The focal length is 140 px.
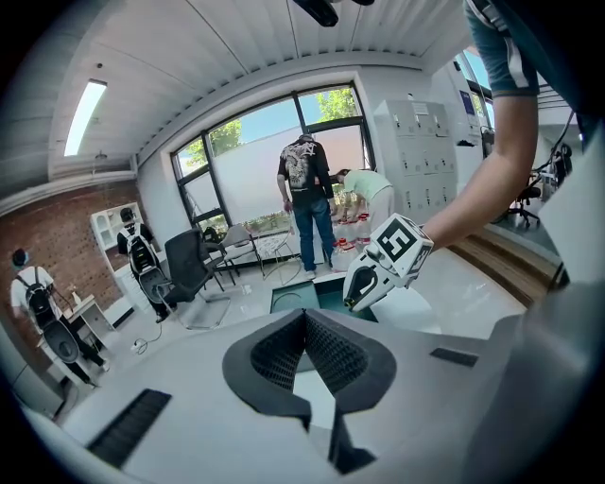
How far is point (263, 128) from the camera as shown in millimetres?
2196

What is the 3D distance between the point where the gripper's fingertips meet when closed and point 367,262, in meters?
0.194

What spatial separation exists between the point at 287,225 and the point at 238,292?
1585mm

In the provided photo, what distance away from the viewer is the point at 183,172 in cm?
260.0

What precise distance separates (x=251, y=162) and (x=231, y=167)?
460 mm

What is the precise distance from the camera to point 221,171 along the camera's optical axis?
251.6cm

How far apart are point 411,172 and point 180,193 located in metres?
4.491

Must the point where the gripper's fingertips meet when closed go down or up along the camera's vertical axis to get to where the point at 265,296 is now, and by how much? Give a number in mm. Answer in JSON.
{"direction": "down", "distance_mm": 705}

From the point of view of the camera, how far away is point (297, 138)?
2234mm

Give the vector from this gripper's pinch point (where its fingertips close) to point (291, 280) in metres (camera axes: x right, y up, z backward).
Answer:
(-0.170, -0.538, -1.897)

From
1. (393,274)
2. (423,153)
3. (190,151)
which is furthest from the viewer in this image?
(190,151)

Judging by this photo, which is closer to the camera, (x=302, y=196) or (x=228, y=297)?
(x=302, y=196)

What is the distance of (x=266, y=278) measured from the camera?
218.8 centimetres

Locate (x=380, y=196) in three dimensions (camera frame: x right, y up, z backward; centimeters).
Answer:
(88.3, 49.3, -147.3)

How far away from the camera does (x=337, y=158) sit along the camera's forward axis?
237.6 cm

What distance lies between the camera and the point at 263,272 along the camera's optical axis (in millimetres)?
2254

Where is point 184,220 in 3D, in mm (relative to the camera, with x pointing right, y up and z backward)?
(-2773, 439, -2784)

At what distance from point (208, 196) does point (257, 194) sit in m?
1.214

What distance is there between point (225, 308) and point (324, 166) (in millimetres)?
2129

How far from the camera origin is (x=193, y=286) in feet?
4.088

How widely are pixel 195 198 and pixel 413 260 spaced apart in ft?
12.662

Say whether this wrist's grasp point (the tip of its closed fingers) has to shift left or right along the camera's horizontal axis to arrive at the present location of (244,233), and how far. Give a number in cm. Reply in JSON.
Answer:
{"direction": "left", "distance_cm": 102.9}

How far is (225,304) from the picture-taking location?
1.694 m

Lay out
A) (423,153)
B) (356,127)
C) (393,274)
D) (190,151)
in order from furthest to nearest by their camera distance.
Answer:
(190,151) → (356,127) → (423,153) → (393,274)

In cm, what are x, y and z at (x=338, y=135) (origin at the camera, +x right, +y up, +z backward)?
(65.1, 188.0, -220.9)

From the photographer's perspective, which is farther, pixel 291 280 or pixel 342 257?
pixel 291 280

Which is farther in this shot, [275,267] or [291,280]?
[275,267]
